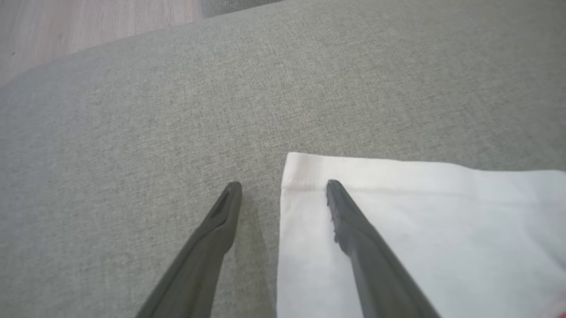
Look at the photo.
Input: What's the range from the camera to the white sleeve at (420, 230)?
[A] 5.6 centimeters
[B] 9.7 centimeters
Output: B
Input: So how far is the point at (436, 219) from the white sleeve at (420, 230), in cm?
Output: 0.9 centimeters
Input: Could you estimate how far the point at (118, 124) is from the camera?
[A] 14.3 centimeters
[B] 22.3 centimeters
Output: A
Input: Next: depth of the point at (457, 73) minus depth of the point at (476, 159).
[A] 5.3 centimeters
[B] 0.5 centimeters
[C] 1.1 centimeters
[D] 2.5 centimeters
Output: D
